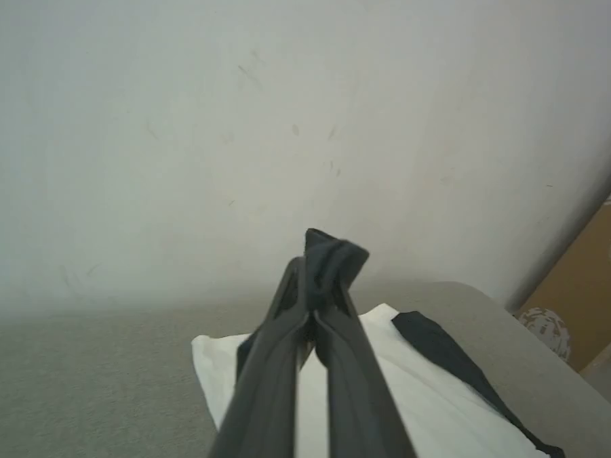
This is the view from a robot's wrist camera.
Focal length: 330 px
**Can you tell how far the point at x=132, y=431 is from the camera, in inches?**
About 13.1 inches

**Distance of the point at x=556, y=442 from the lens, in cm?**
About 43.1 centimetres

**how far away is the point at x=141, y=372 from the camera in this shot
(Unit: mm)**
About 393 millimetres

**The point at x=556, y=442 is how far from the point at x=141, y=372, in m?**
About 0.539 metres

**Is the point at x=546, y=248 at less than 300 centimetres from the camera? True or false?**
True

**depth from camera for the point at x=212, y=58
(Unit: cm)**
About 42.3 centimetres

